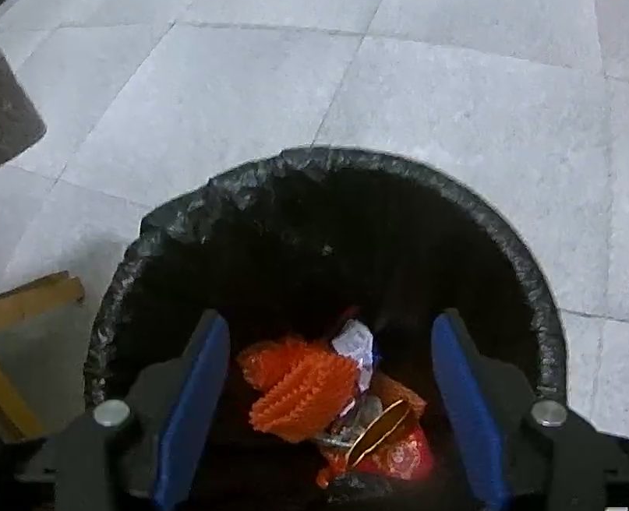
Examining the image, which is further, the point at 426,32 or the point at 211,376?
the point at 426,32

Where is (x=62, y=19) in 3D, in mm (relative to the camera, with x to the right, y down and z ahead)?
(-816, -727, 1231)

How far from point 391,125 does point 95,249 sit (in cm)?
55.4

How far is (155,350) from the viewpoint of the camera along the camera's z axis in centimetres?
38.4

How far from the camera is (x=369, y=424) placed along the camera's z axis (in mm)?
476

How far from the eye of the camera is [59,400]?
0.65 meters

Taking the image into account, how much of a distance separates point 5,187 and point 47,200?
16.9cm

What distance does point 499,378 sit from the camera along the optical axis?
91 millimetres

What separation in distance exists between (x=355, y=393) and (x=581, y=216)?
429mm

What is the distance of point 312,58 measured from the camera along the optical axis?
0.89 meters

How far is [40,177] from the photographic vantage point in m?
0.89

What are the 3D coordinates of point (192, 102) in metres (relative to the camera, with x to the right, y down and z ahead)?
(-0.246, -0.300, 0.895)

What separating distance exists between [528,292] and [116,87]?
98.9cm

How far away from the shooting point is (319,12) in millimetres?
959

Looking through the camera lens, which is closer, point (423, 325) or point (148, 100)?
point (423, 325)

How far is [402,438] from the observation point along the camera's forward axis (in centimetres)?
47.2

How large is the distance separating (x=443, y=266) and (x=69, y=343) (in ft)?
1.99

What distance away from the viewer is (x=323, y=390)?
454mm

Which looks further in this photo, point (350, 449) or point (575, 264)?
point (575, 264)

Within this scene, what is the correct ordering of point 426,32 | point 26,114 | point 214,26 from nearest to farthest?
point 26,114, point 426,32, point 214,26

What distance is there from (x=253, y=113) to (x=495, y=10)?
564 mm

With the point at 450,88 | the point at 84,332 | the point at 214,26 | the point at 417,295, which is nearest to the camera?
the point at 417,295

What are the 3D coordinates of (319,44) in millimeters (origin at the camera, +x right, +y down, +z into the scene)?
(9, -428, 905)
